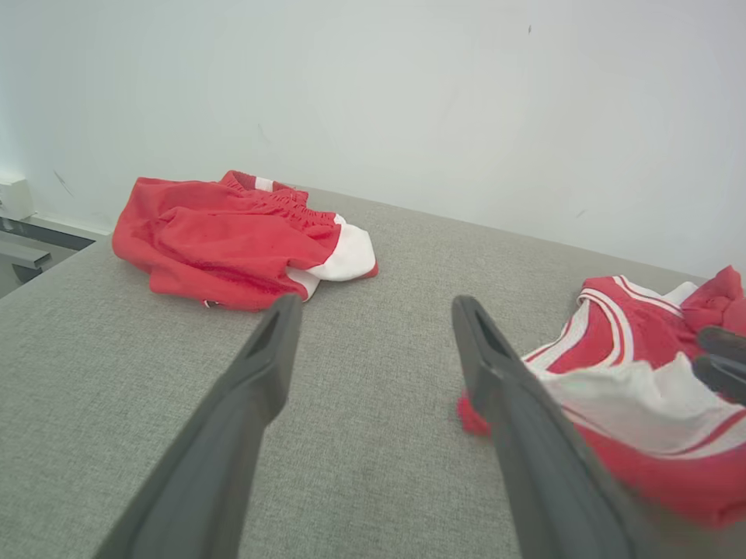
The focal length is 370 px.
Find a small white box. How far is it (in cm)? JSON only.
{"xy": [5, 187], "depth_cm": 77.8}
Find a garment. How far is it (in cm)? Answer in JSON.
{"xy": [232, 245], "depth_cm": 27.6}
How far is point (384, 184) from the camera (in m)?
0.676
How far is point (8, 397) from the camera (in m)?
0.204
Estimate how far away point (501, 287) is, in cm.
34.0
